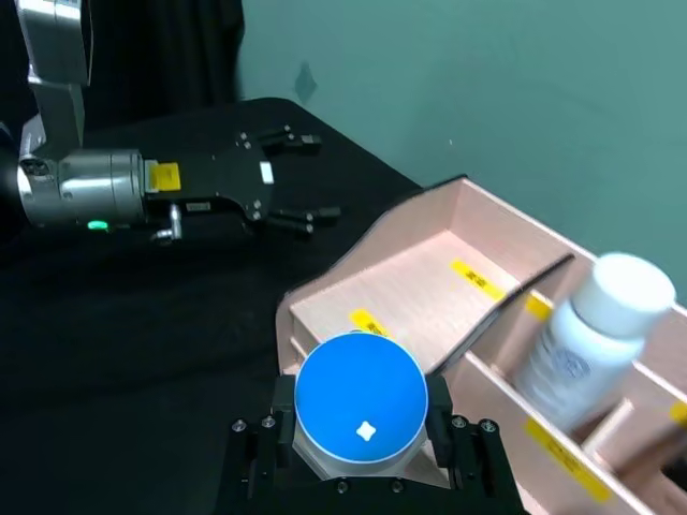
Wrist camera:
Please report the distance between the lens and the point at (543, 402).
[1] 72mm [2] 236mm [3] 426mm [4] 131mm
2
Looking at this photo, what's the depth of the point at (512, 453)?
[1] 147mm [2] 254mm [3] 85mm
2
What's the range from the camera to the point at (238, 150)?
[1] 726mm [2] 501mm [3] 1053mm [4] 345mm
4
Can you tell how far the point at (520, 196) is from the camera?
[1] 276mm [2] 485mm
2
How far does the camera sit from the point at (534, 380)?
[1] 137mm [2] 237mm [3] 79mm
2
How far does the camera sit from the point at (199, 364)?
[1] 663mm [2] 361mm
2
500mm — is the point at (677, 79) closer than that to the camera?
[1] No [2] Yes
2
